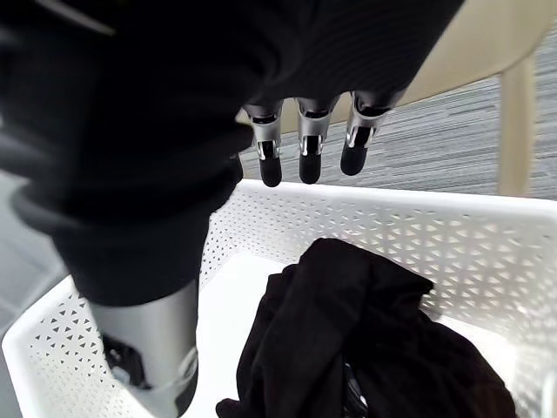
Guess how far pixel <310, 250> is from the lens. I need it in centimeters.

~26.5 cm

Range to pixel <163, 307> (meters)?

~0.076 m

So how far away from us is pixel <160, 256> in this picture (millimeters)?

~66 mm

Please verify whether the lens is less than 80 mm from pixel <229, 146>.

Yes

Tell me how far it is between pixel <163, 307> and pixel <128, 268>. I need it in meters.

~0.017 m

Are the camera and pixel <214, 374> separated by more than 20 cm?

Yes

